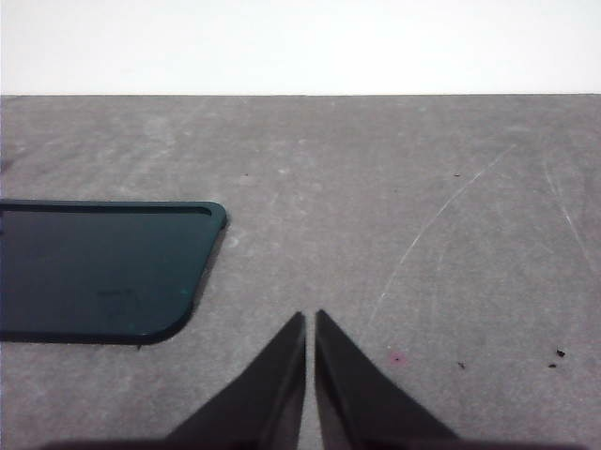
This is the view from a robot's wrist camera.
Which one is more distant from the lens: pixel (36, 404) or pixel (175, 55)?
Pixel (175, 55).
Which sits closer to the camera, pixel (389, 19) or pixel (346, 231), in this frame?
Pixel (346, 231).
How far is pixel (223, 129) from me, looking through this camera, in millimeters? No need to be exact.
About 567 millimetres.
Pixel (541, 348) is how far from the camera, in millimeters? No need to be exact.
About 257 millimetres.
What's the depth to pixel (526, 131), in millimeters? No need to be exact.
About 542 millimetres.
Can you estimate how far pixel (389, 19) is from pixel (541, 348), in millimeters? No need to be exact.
About 514 millimetres.
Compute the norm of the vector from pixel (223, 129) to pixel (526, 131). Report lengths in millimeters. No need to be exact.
About 393 millimetres.
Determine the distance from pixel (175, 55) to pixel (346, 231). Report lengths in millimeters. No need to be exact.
About 462 millimetres.
